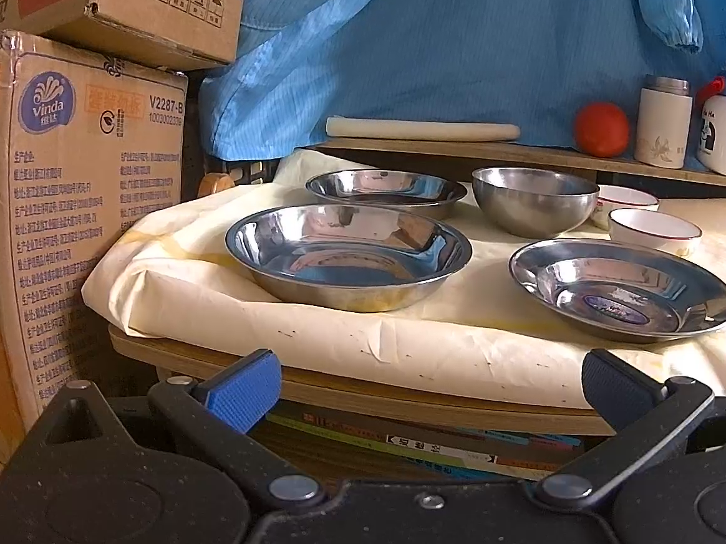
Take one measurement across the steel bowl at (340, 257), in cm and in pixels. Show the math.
True span ≈ 14.6 cm
Edge pixels: (228, 250), (464, 265)
Span in the image = √((464 - 228)² + (265 - 250)²) = 236 px
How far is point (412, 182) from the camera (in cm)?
51.6
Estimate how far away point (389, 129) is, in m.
0.54
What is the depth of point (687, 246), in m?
0.35
